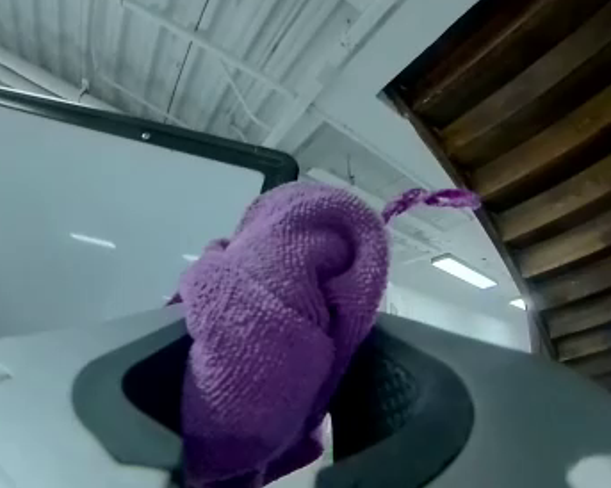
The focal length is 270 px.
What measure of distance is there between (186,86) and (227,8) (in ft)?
1.89

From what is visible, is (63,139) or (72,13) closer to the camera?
(63,139)

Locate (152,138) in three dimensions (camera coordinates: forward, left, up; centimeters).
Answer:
(14.9, 10.1, 6.6)

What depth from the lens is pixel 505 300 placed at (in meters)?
4.17

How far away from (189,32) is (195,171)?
3.712 ft

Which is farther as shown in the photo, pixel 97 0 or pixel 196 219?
pixel 97 0

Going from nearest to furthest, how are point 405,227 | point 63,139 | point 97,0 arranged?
point 63,139 < point 97,0 < point 405,227

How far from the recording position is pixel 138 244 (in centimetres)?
13.0

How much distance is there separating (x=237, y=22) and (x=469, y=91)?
1136mm

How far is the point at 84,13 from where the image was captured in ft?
2.70

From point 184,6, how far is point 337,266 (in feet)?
4.89

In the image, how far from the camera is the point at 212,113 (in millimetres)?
1488

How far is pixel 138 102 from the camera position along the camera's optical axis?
4.715 feet

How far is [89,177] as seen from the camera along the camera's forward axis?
129 millimetres

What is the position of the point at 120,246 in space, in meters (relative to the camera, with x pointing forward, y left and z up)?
(0.128, 0.099, -0.006)

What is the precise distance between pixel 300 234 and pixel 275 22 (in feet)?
4.42

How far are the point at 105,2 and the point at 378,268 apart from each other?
1.76 m

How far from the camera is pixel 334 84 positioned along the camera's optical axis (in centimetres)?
100.0

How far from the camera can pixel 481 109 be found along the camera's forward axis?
1009 mm

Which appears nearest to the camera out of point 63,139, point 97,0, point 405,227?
point 63,139

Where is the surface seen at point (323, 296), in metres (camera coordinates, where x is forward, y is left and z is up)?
(0.068, -0.004, -0.013)

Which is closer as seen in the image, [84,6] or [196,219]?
[196,219]

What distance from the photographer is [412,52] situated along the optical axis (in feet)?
2.72
